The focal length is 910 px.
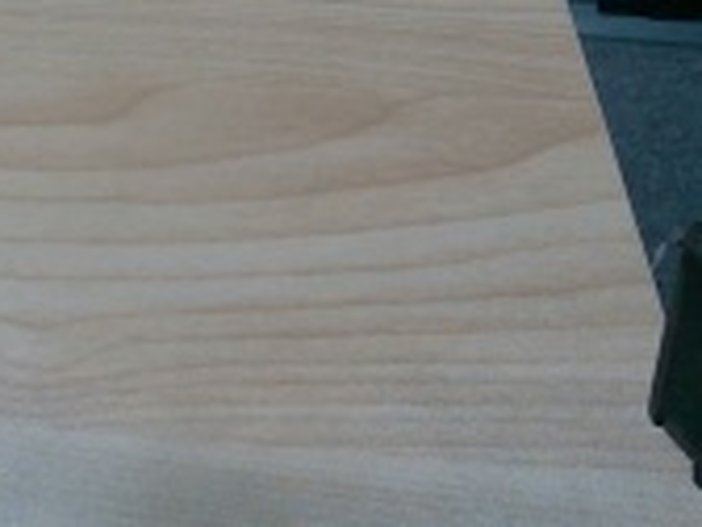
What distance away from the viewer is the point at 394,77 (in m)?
0.20

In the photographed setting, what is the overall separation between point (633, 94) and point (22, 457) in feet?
3.48

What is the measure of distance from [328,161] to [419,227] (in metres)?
0.02

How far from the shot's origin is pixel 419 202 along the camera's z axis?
17.6cm

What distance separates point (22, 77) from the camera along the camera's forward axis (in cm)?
19.3

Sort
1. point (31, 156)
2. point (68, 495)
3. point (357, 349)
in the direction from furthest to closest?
point (31, 156), point (357, 349), point (68, 495)

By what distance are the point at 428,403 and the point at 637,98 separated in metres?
1.02

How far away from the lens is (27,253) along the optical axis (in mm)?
159

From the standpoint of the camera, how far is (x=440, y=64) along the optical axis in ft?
0.68

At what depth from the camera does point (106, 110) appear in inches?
7.36

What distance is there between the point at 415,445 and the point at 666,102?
1.03 meters

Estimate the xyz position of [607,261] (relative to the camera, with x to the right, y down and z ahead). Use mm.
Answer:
(44, -1, 171)

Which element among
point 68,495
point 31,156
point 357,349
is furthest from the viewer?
point 31,156

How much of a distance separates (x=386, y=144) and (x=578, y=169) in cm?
3.7

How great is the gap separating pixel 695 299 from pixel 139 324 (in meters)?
0.09

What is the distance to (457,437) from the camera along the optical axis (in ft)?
0.47

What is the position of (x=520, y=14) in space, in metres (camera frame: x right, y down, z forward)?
(0.039, -0.059, 0.223)

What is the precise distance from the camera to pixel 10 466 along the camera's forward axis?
0.13 metres

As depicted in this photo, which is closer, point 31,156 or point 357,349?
point 357,349

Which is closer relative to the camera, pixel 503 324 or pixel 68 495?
pixel 68 495

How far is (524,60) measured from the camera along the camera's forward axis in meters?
0.21

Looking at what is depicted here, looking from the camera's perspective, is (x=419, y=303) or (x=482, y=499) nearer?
(x=482, y=499)

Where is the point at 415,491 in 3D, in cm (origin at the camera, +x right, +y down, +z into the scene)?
(0.9, 3.3, 13.6)
